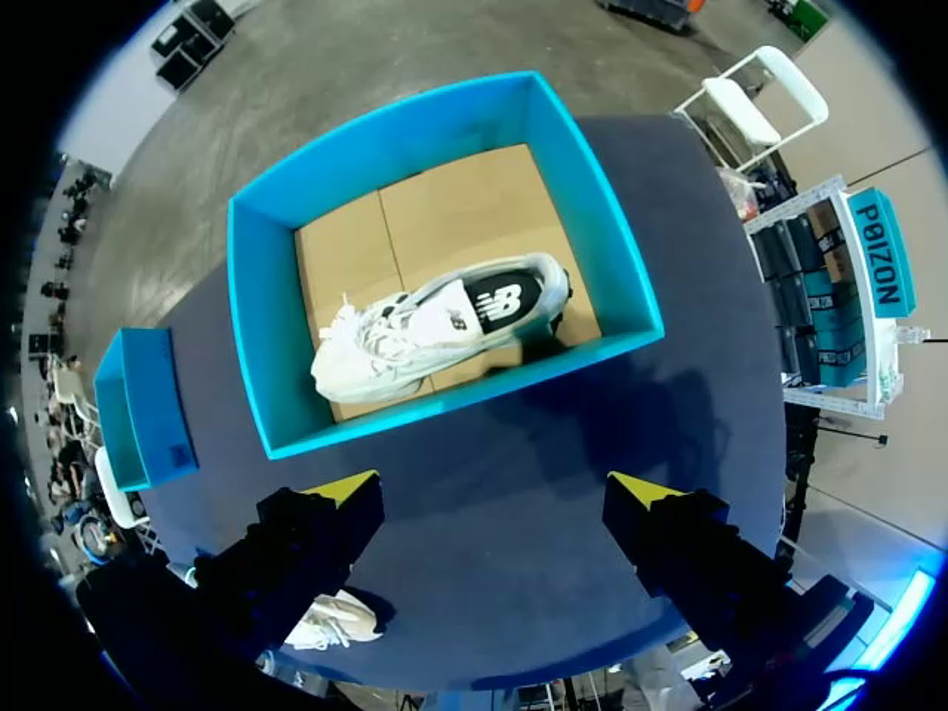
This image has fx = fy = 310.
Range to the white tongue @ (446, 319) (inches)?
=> 10
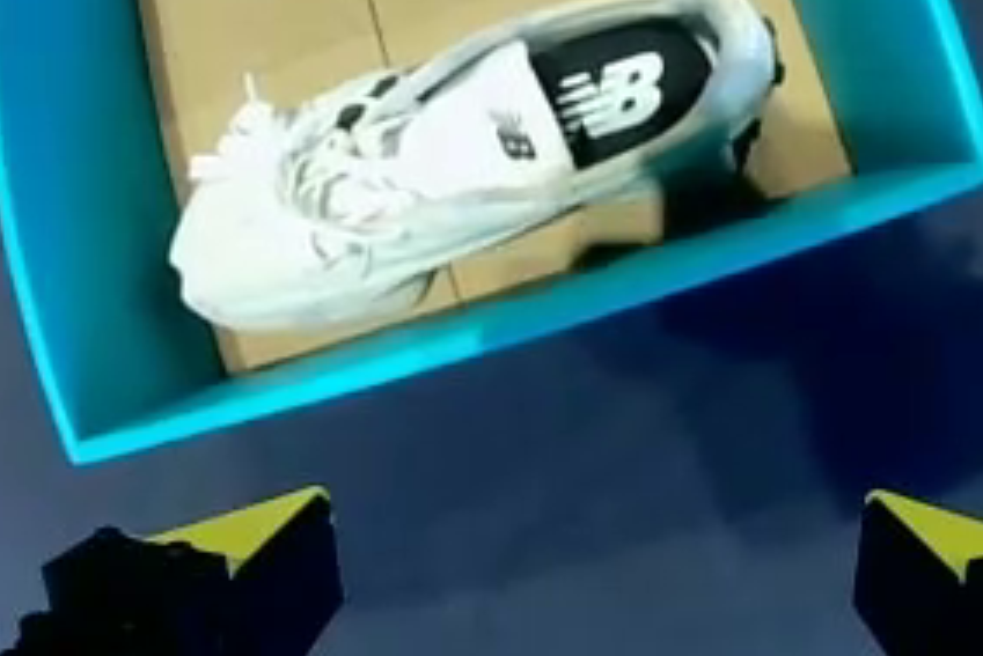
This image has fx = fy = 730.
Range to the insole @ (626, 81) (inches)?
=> 12
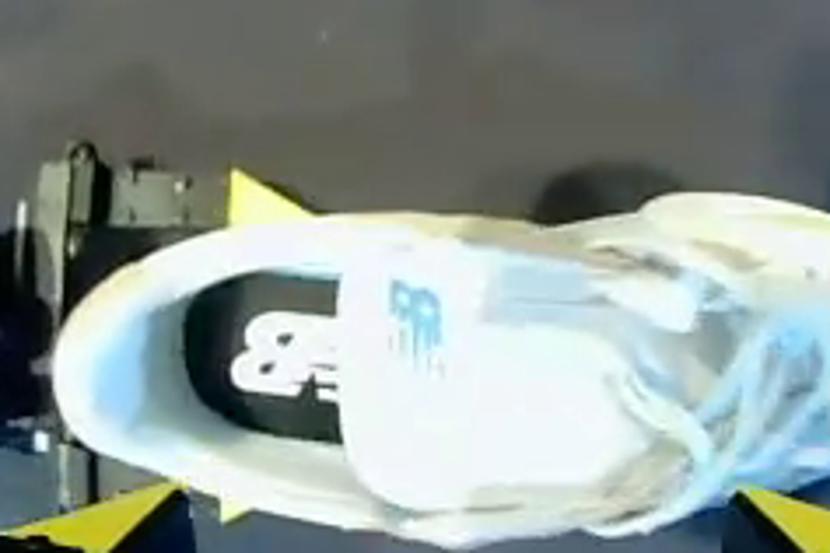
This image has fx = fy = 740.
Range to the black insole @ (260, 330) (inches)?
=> 10
